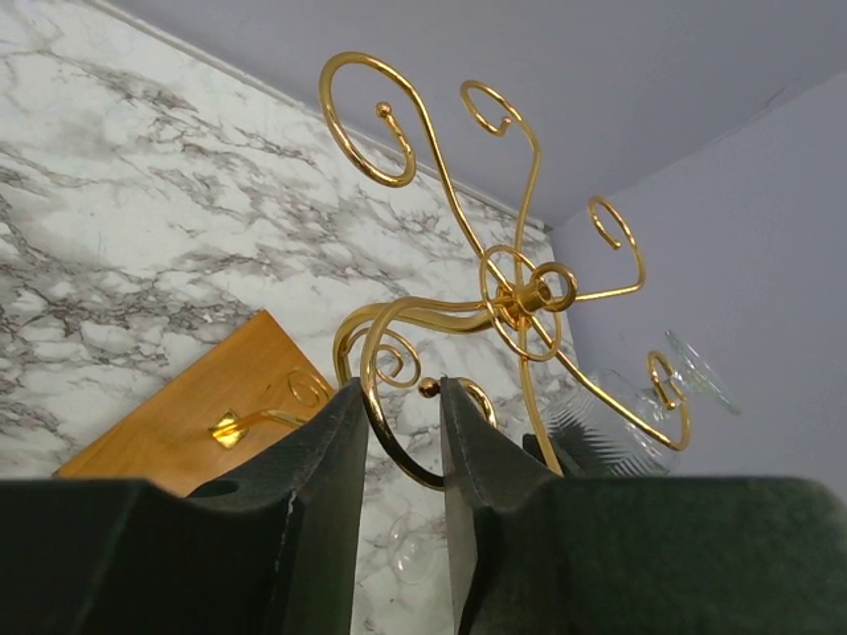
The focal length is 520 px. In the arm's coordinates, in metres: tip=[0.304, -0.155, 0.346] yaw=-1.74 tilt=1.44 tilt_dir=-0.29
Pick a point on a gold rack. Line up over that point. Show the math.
Gold rack: at (507, 307)
Where the gripper would land: (101, 523)
Offset right in the image: about 0.071 m
Offset up in the image: about 0.064 m
Image right, in the arm's axes = (cos(yaw), sin(yaw)) = (cos(-1.74), sin(-1.74)) = (-0.168, -0.986)
Image up, in the arm's axes = (-sin(yaw), cos(yaw)) = (0.986, -0.168)
Move = offset right * image right + offset up * image up = 0.071 * (-0.168, -0.986) + 0.064 * (0.986, -0.168) = (0.051, -0.081) m
Target = tip + move = (0.304, -0.155) + (0.051, -0.081) = (0.355, -0.236) m
Length of the move = sqrt(0.051^2 + (-0.081)^2) = 0.096 m
Lined up already (within 0.02 m)? 0.096 >= 0.02, so no
